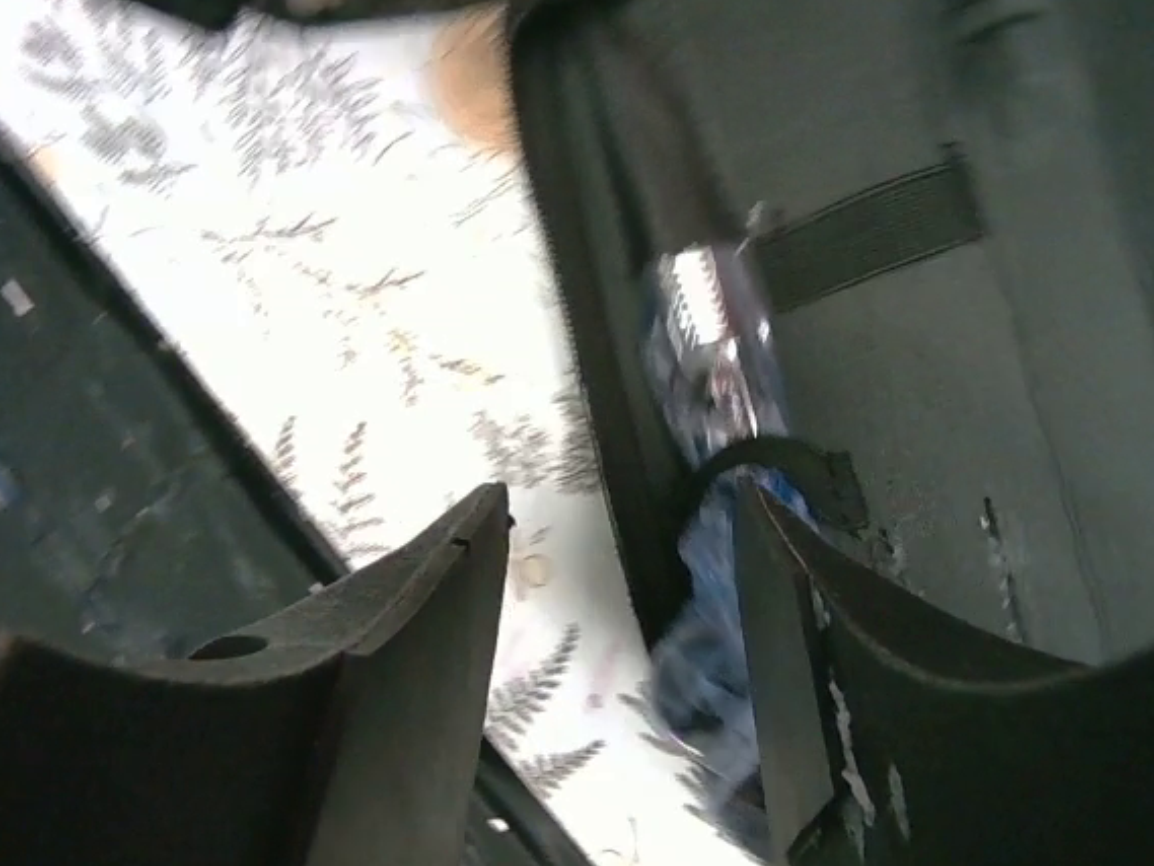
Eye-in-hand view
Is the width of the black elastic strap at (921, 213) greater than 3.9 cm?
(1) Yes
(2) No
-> 2
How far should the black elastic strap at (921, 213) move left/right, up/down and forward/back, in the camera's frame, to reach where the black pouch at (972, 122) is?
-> Right: 0.8 cm, up: 1.6 cm, back: 0.5 cm.
